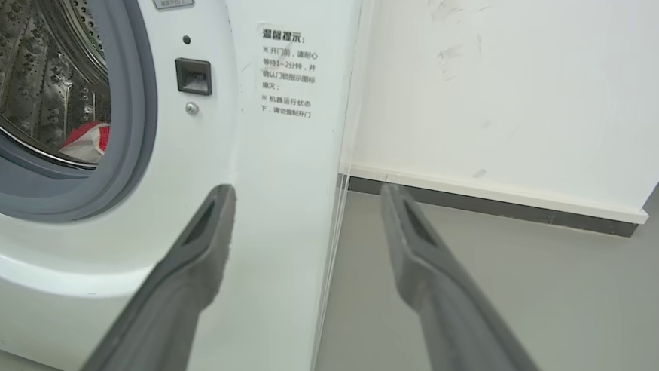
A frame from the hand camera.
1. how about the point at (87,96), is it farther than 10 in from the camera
Yep.
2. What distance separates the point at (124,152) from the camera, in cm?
About 27 cm.
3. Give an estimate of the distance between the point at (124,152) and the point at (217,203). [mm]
About 212 mm.
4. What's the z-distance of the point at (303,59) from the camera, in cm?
About 19 cm.
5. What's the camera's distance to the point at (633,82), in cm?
About 71 cm.
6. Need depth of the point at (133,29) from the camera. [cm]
About 22 cm.
